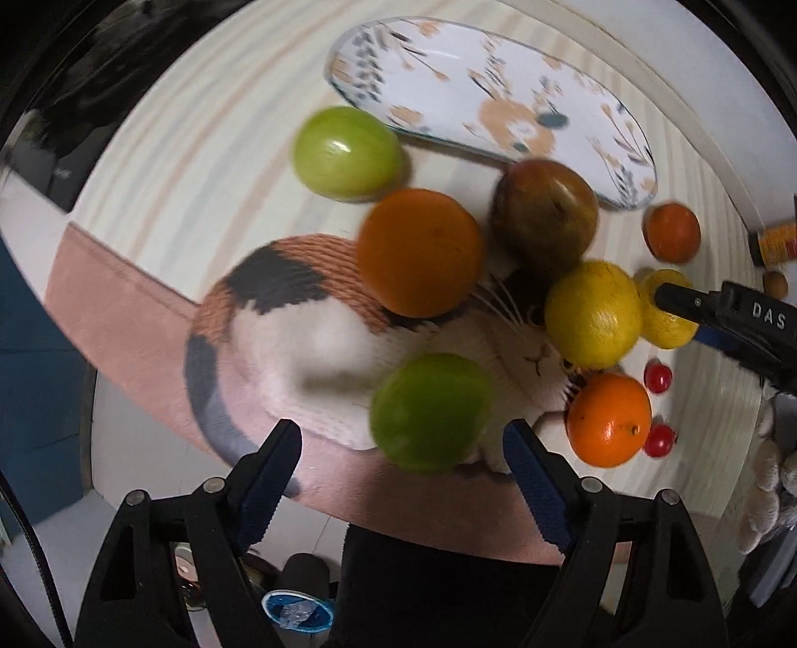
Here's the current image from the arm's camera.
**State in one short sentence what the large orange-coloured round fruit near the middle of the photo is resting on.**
It is resting on the mat with a cat picture.

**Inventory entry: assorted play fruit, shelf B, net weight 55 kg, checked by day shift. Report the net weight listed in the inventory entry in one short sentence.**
The listed net weight is 55 kg.

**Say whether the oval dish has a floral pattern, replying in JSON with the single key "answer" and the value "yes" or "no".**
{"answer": "yes"}

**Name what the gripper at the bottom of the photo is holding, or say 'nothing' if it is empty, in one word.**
Nothing

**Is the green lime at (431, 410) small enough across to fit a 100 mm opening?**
yes

